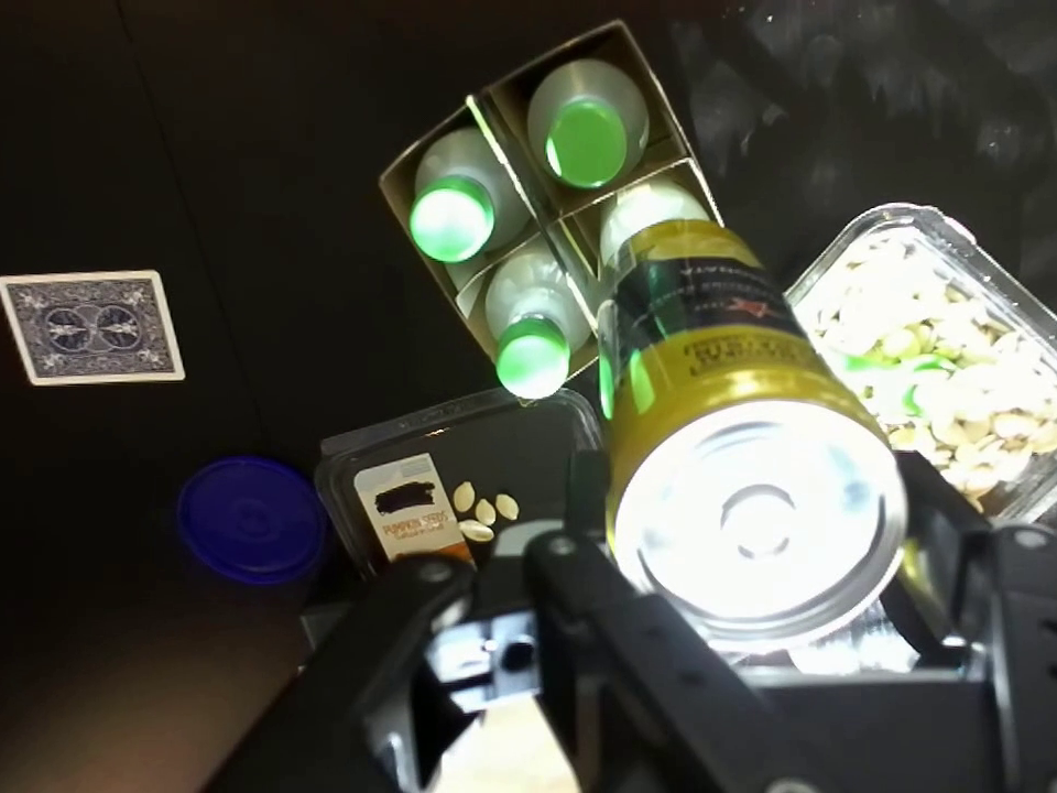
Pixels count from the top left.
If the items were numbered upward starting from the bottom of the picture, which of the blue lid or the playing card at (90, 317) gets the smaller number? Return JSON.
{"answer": "the blue lid"}

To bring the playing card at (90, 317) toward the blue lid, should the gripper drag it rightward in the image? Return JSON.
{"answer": "yes"}

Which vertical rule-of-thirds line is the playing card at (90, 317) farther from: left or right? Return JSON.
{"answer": "right"}

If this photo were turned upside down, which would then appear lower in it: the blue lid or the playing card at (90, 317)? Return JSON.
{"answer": "the playing card"}

